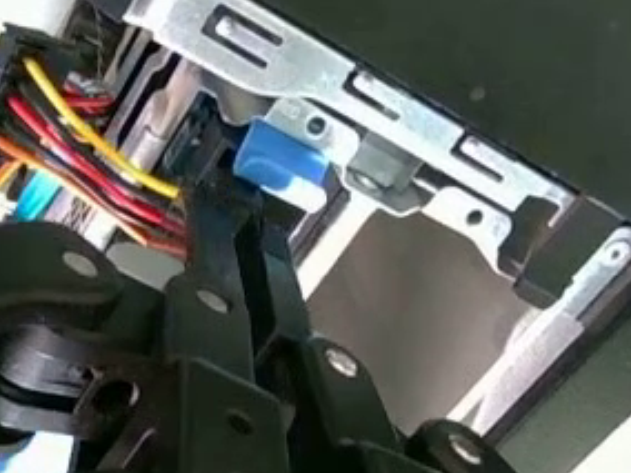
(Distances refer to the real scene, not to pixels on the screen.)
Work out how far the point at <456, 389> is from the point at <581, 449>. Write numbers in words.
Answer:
three centimetres
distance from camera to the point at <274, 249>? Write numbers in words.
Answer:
fifteen centimetres
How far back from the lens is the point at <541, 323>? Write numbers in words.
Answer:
seventeen centimetres
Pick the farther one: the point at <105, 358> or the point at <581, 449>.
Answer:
the point at <581, 449>
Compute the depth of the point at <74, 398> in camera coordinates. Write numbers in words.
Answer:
eleven centimetres
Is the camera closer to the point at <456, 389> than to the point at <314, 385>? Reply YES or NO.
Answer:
NO
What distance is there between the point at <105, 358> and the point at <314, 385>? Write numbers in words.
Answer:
three centimetres
